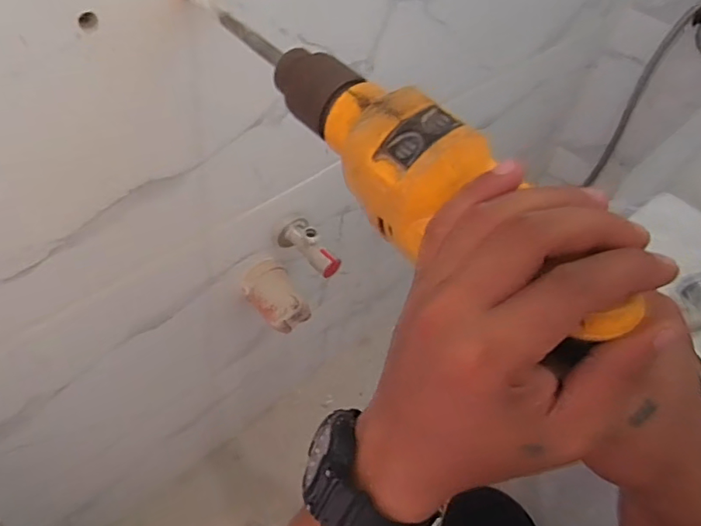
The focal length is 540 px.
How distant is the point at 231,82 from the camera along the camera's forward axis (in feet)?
1.487

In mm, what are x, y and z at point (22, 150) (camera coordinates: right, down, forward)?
(-226, -77, 366)

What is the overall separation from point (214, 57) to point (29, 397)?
1.219ft

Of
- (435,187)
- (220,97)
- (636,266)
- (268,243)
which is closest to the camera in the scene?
(636,266)

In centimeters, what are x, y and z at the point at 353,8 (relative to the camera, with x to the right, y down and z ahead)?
(0.3, -23.9, 50.9)

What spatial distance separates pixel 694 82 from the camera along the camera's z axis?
90.5cm

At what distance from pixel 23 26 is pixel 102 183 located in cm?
13.3

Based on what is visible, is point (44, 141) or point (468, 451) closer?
point (468, 451)

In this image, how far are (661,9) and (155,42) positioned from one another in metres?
0.854

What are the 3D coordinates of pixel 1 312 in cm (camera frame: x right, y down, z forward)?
(-28.8, 4.1, 43.6)

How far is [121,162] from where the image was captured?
0.430 metres

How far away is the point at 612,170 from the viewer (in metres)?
1.104

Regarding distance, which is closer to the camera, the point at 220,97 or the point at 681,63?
the point at 220,97

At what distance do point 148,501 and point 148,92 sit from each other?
729 millimetres

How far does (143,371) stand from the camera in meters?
0.890

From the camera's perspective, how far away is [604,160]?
1102 mm

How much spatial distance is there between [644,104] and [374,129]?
0.921m

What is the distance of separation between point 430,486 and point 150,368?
76.3 centimetres

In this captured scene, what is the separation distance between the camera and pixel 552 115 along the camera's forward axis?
1.013m

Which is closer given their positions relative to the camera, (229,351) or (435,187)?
(435,187)

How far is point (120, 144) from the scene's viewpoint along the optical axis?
0.421 meters

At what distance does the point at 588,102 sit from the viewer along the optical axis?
101.6 cm

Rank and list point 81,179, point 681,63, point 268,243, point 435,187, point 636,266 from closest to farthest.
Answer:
1. point 636,266
2. point 435,187
3. point 81,179
4. point 268,243
5. point 681,63
